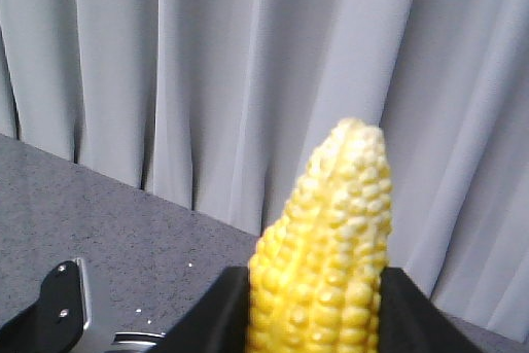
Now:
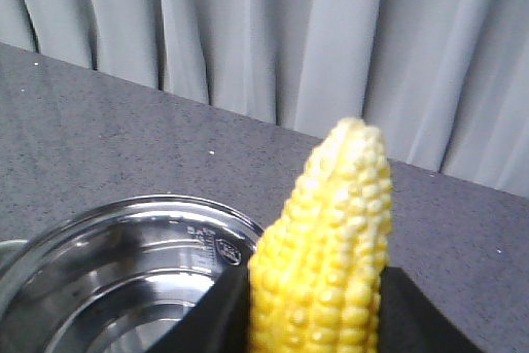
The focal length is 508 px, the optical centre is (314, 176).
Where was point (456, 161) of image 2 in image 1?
[446, 292]
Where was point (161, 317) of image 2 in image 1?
out of view
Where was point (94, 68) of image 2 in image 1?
[74, 161]
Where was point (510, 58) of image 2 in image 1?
[508, 198]
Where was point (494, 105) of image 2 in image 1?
[489, 242]
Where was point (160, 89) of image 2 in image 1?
[141, 189]
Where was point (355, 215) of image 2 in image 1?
moved
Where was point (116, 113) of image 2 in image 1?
[93, 213]
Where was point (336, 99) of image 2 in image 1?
hidden
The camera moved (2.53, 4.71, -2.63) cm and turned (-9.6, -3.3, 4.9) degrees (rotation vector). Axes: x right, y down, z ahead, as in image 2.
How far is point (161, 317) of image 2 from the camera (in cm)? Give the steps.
In image 1: out of view, so can't triangulate
Depth by eye: about 46.6 cm
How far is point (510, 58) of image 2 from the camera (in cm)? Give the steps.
In image 1: (508, 198)
Lens distortion: small
Without the rotation = (508, 198) rotated by (9.6, 3.3, -4.9) degrees = (542, 94)
Parallax in y = 94 - 58 = 36 px
Pixels from centre = 94 - 176 = -82 px
Depth = (focal length * move down - pixels from centre * move ahead) / parallax = (508 * 4.71 - (-82) * (-2.63)) / 36 = (2392.68 - 215.66) / 36 = 2177.02 / 36 = 60.5 cm
